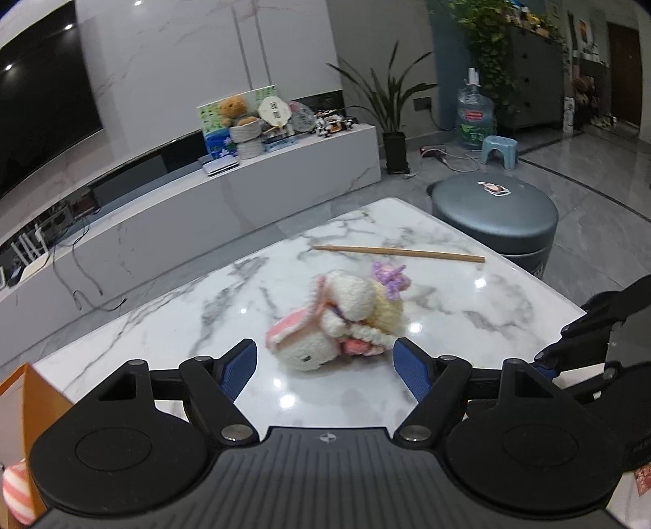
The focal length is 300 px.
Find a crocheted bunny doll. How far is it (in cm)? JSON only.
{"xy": [351, 315], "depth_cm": 22.2}
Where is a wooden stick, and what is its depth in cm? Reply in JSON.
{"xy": [330, 248], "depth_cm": 40.7}
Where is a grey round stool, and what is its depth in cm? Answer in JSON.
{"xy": [509, 215], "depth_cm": 41.4}
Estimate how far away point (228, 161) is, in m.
1.249
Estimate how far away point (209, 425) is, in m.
0.062
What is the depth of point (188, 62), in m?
1.015
